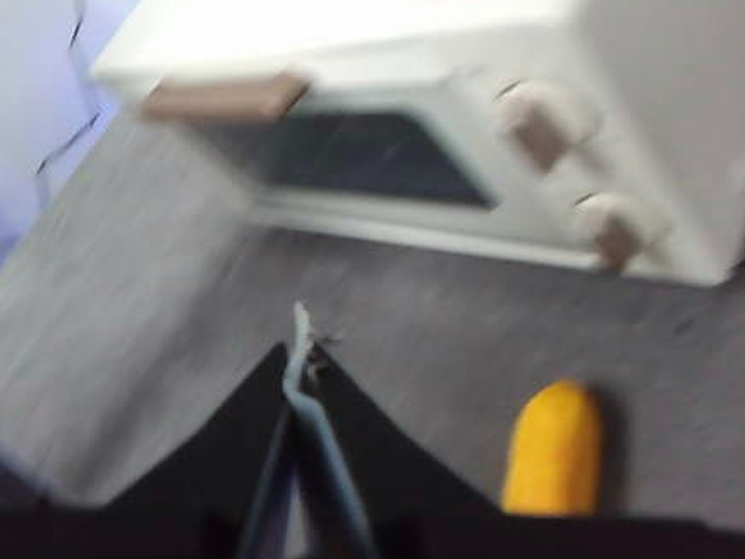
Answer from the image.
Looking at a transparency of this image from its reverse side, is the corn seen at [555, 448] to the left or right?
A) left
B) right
A)
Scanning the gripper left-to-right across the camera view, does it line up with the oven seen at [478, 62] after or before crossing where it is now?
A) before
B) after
B)
